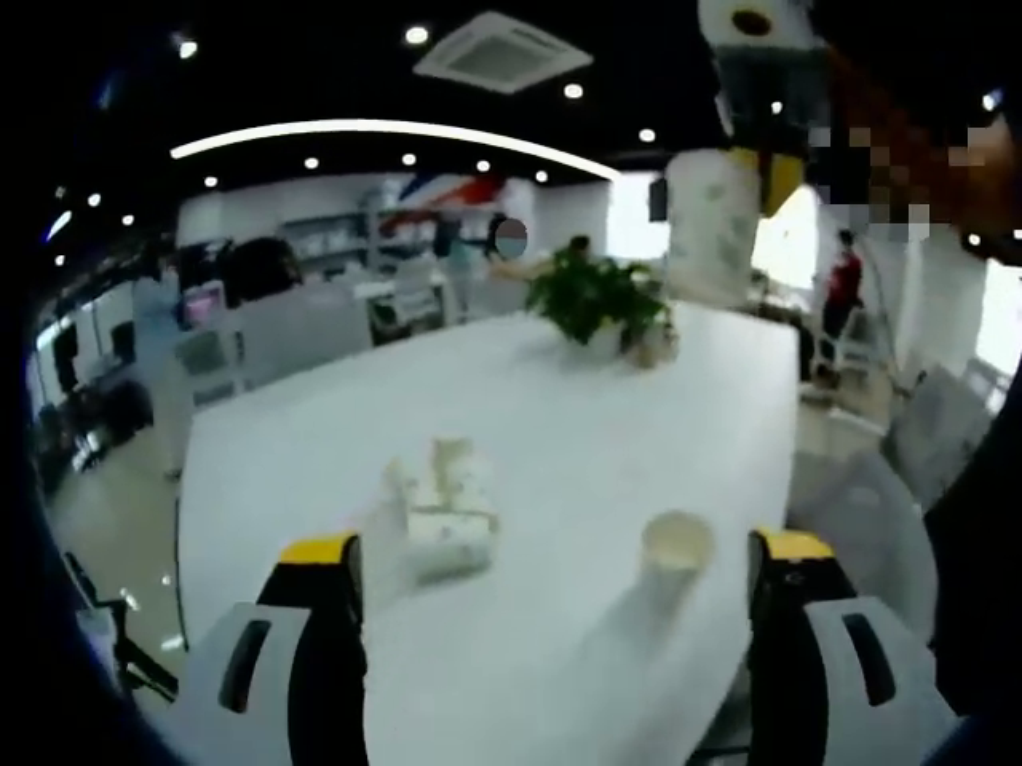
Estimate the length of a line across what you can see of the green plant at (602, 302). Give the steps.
True span ~ 37.8 cm
Opposite edges: (528, 291), (667, 312)
Span in the image = sqrt((667 - 528)**2 + (312 - 291)**2) = 141 px
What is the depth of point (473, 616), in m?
0.276
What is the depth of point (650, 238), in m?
5.159
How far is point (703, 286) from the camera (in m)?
0.169
